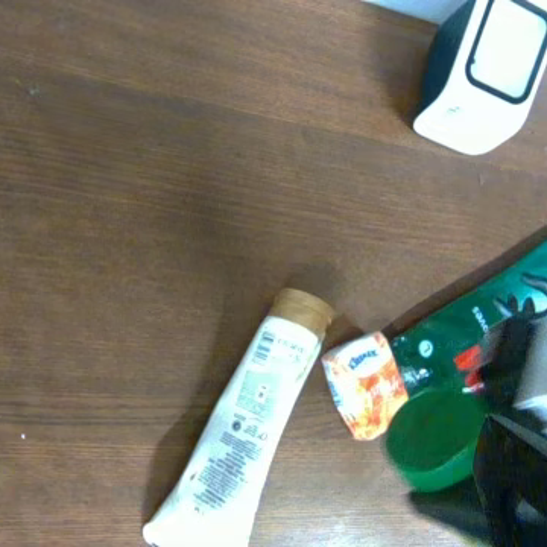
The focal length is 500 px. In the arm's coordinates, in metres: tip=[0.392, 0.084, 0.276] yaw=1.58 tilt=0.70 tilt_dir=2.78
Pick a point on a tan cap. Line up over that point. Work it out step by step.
Tan cap: at (300, 306)
Going straight down, the gripper lands at: (118, 388)
Error right in the picture ≈ 0.127 m
Error up in the picture ≈ 0.062 m
Picture right, in the arm's axes = (cos(yaw), sin(yaw)) = (cos(1.58), sin(1.58)) = (-0.009, 1.000)
Picture up, in the arm's axes = (-sin(yaw), cos(yaw)) = (-1.000, -0.009)
Move = error right × picture right + error up × picture up = 0.127 × (-0.009, 1.000) + 0.062 × (-1.000, -0.009) = (-0.063, 0.126) m
Target = tip + move = (0.392, 0.084) + (-0.063, 0.126) = (0.329, 0.210) m
Distance to move = √((-0.063)² + 0.126²) = 0.141 m
Already lined up (within 0.02 m)? 0.141 ≥ 0.02, so no
